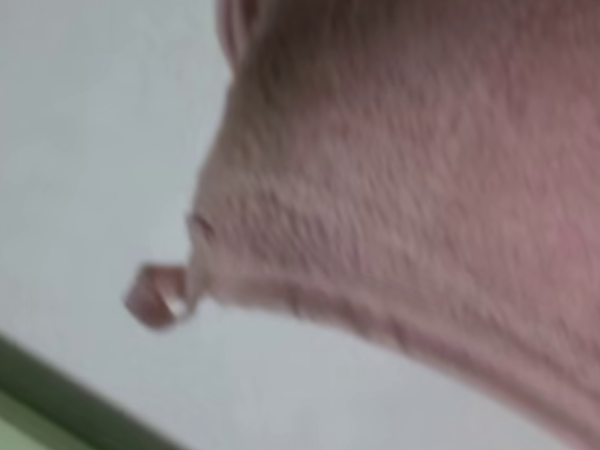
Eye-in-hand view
Distance and direction, both horizontal and vertical, from the gripper's aim to the towel at (497, 74)? right by 4.3 cm and up by 1.8 cm
Estimate the distance from the camera to the towel at (497, 74). roughly 18.0 cm
